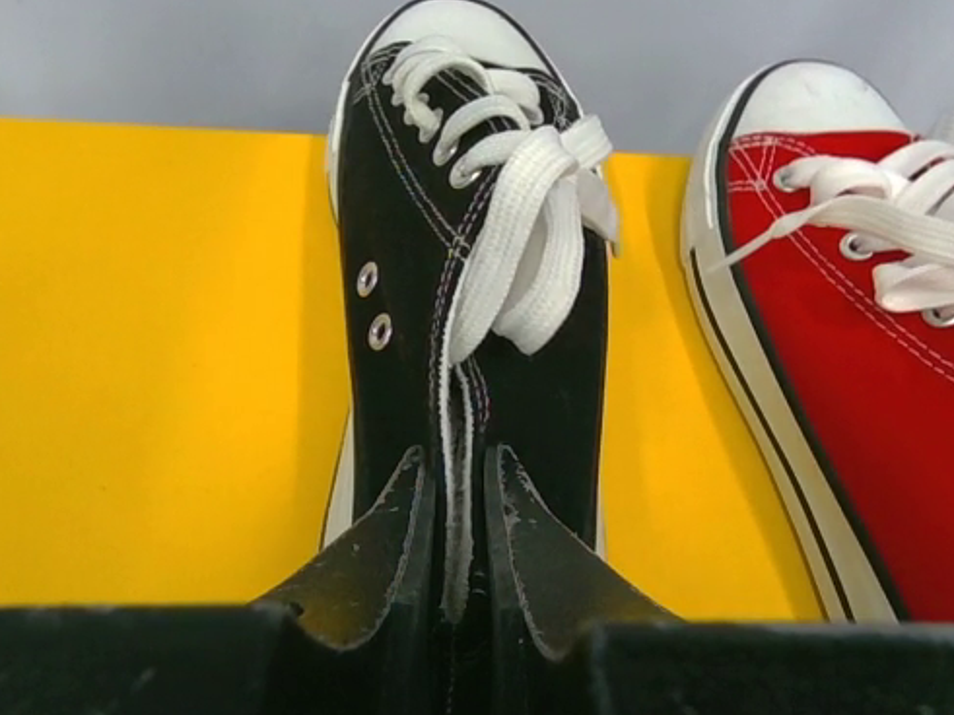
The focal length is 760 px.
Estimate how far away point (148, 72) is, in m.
0.378
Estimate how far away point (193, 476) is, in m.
0.200
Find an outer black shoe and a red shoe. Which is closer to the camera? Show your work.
Outer black shoe: pixel (477, 216), depth ~ 14.6 cm
Red shoe: pixel (886, 302), depth ~ 19.9 cm
Depths: 14.6 < 19.9
Answer: outer black shoe
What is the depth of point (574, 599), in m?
0.077
